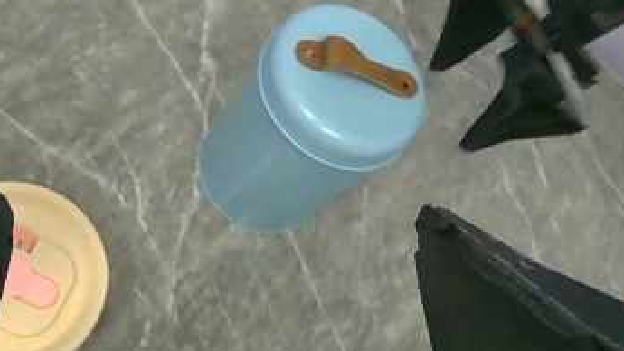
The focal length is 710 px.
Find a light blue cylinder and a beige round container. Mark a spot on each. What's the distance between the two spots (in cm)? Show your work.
Light blue cylinder: at (304, 131), depth: about 41.2 cm
Beige round container: at (58, 274), depth: about 42.0 cm
Difference in the image plane: about 16.8 cm
Depth difference = 42.0 - 41.2 = 0.8 cm
Straight-line distance = sqrt(difference in the image plane^2 + depth difference^2) = sqrt(16.8^2 + 0.8^2) = 16.8 cm
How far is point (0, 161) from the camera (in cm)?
50.2
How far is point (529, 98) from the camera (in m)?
0.420
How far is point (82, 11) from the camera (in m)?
0.574
